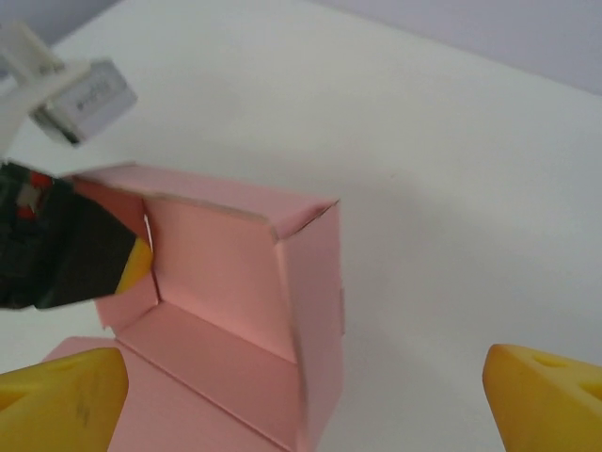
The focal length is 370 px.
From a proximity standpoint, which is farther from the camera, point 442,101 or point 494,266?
point 442,101

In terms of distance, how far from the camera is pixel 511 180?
14.24 inches

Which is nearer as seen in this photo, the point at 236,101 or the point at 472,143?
the point at 472,143

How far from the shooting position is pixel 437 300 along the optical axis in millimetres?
309

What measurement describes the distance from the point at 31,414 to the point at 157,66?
537 millimetres

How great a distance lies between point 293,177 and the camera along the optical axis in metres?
0.389

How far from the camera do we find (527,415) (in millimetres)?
78

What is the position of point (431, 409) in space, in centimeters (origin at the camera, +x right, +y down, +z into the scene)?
(9.5, 13.6, 27.0)

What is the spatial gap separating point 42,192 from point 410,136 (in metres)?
0.345

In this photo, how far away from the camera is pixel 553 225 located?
33.3 cm

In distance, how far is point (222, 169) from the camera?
404 mm

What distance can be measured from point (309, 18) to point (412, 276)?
1.358 feet

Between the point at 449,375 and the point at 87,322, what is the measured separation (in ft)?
1.023

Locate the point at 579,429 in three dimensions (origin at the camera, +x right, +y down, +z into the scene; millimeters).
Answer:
(49, 36, 64)

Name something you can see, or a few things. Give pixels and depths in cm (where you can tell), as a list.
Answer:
- white labelled block (80, 89): 16.4 cm
- box (235, 292)

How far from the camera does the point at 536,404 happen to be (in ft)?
0.247

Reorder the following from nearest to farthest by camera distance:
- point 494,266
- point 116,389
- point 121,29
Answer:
point 116,389 < point 494,266 < point 121,29

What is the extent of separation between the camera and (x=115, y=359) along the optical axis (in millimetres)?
91
